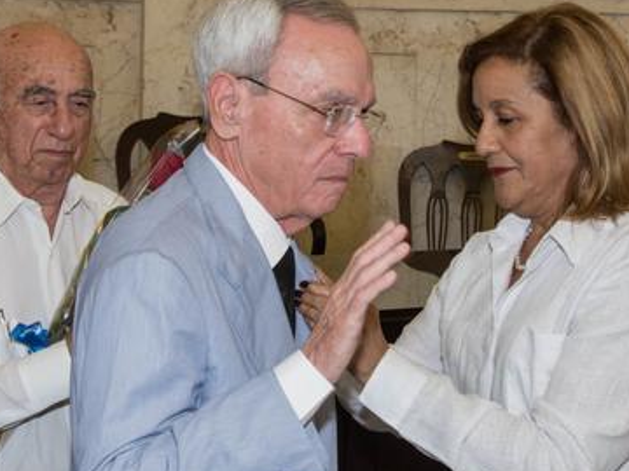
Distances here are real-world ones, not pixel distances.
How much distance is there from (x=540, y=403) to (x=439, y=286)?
0.53 metres

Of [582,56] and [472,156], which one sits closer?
[582,56]

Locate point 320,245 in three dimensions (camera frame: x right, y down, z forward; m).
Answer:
(0.02, 0.04, 5.04)

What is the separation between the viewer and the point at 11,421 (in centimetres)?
252

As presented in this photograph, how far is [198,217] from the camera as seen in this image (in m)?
1.95

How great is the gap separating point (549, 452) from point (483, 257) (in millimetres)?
559

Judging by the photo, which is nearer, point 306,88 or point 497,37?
point 306,88

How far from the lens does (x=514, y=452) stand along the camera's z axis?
2.14 meters

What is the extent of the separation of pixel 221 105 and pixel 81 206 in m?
1.12

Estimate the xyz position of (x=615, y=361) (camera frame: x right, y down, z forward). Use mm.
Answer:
(490, 206, 2172)

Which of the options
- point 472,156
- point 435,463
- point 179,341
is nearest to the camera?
point 179,341

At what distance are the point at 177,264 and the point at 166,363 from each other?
0.14 meters

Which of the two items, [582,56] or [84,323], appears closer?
[84,323]

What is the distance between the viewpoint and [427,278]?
4.82 meters

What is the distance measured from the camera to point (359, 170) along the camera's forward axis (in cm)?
635

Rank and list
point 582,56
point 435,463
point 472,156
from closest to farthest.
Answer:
point 582,56 → point 435,463 → point 472,156

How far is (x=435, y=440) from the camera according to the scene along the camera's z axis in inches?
86.3

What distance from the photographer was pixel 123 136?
5.71 meters

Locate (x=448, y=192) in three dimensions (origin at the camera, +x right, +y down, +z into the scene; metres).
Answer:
(0.63, -0.20, 6.30)

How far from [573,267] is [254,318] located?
634 millimetres

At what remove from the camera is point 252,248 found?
78.3 inches

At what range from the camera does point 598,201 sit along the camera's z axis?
2.36 meters

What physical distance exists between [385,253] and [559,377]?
0.51 meters
